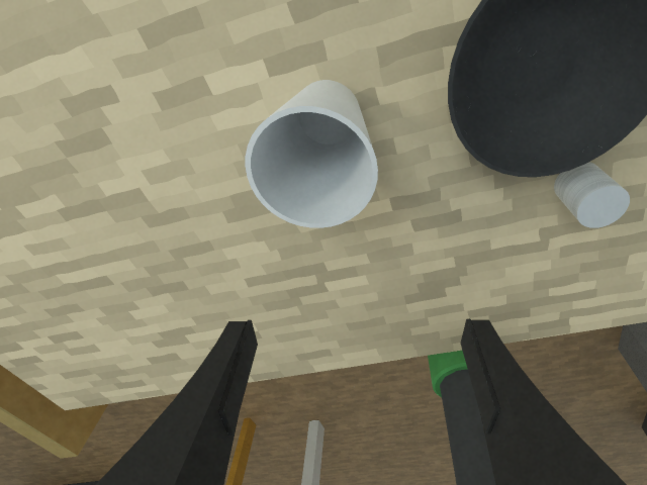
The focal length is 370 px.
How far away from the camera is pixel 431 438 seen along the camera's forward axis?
2035 mm

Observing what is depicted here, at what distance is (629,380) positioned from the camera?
158.9 centimetres

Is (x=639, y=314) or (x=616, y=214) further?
(x=639, y=314)

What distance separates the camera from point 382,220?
343 millimetres

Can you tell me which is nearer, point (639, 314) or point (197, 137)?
point (197, 137)

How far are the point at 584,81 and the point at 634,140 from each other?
0.076 metres

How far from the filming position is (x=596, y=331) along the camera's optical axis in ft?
4.654

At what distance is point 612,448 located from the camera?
1.967 m

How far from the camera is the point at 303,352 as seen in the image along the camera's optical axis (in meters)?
0.473

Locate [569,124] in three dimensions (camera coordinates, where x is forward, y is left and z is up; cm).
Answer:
(25.7, -18.4, 8.8)

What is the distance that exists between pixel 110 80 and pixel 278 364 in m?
0.361

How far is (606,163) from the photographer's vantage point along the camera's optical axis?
0.941 feet

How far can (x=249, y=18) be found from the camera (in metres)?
0.257

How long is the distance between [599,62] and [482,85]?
79 millimetres

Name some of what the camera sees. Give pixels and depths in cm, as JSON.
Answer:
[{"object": "bowl", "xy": [559, 78], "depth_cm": 25.1}, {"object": "cup", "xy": [313, 158], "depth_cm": 28.2}, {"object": "cylinder", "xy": [591, 195], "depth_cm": 25.9}]

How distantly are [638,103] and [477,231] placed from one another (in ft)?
0.507

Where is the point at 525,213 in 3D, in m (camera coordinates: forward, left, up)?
(0.323, -0.187, 0.027)

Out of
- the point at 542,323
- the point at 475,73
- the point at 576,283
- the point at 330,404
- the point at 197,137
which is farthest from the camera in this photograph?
the point at 330,404
